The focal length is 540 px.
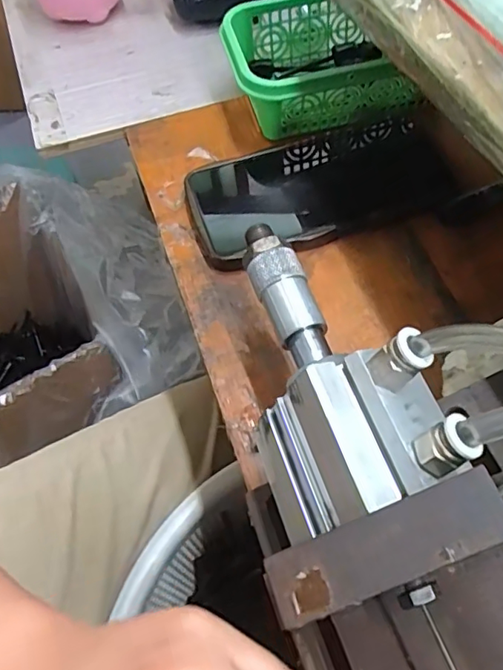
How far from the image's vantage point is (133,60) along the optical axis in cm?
42.6

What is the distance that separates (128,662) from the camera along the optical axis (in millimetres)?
164

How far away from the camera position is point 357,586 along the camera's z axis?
15.6cm

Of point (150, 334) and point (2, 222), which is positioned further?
point (2, 222)

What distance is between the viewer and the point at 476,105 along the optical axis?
0.194 meters

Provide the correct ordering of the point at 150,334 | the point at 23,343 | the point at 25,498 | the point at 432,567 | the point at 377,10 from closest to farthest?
1. the point at 432,567
2. the point at 377,10
3. the point at 25,498
4. the point at 150,334
5. the point at 23,343

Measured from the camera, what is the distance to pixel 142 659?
0.535 ft

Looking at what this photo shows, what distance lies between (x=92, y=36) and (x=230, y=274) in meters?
0.272

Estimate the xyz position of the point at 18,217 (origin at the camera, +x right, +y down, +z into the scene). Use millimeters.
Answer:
(-308, -156, 707)

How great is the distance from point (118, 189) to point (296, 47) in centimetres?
96.8

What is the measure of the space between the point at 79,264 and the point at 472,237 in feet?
1.396

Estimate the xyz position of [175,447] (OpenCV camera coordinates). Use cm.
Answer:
(-6.1, 9.0, 44.7)

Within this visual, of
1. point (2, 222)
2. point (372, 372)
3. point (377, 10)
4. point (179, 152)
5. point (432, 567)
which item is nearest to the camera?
point (432, 567)

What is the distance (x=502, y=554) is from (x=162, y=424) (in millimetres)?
297

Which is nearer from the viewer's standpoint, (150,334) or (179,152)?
(179,152)

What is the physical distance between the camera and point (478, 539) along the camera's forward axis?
5.92 inches

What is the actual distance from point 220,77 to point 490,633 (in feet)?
1.220

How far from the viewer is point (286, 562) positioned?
0.164 m

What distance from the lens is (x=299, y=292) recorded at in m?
0.231

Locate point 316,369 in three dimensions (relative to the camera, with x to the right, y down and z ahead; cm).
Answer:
(2.3, 1.2, 18.9)

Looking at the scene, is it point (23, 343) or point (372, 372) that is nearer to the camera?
point (372, 372)

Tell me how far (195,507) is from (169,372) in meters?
0.188

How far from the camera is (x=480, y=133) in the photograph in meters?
0.194
